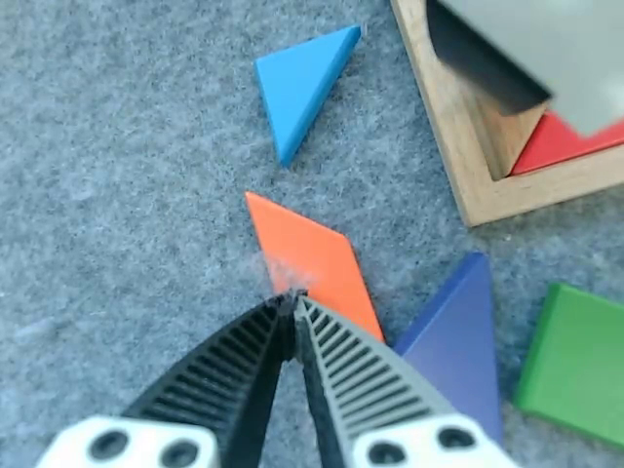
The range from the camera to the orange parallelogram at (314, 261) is 13 cm.
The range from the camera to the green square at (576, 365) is 11 cm.
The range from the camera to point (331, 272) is 13 cm.
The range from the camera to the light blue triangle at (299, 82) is 13 cm.
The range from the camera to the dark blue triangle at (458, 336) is 12 cm.
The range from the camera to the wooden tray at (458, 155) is 12 cm.
